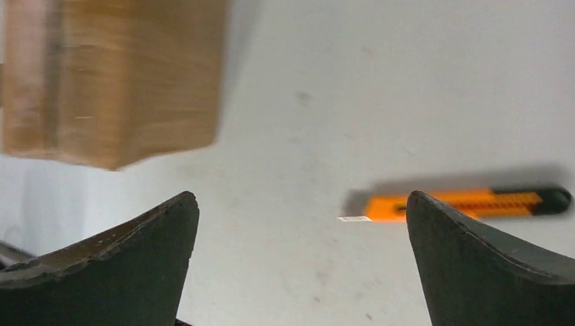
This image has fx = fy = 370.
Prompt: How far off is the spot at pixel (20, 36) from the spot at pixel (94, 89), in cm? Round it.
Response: 5 cm

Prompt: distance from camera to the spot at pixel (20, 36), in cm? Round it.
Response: 21 cm

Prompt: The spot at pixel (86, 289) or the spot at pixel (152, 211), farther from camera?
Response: the spot at pixel (152, 211)

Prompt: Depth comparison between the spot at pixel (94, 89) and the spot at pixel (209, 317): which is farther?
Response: the spot at pixel (209, 317)

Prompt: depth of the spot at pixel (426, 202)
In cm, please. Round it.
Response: 13 cm

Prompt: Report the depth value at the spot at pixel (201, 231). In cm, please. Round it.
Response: 39 cm

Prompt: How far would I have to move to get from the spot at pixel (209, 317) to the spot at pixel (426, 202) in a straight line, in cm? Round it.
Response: 34 cm

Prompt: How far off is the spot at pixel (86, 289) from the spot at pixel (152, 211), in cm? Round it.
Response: 5 cm

